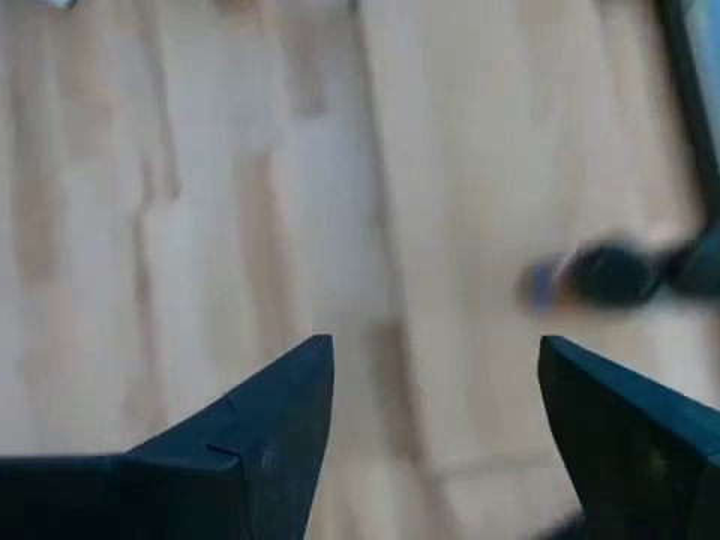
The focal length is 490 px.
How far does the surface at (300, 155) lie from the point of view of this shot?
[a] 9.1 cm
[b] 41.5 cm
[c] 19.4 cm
[b] 41.5 cm
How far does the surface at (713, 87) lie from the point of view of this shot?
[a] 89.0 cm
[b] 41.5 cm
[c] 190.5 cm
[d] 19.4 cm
[b] 41.5 cm
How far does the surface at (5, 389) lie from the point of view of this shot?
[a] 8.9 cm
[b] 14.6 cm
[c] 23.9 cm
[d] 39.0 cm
[d] 39.0 cm
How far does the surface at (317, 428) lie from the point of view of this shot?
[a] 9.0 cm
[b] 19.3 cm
[a] 9.0 cm
